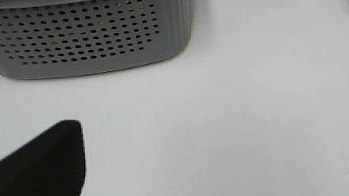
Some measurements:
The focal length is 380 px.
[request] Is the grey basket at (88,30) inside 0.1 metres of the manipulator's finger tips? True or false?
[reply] False.
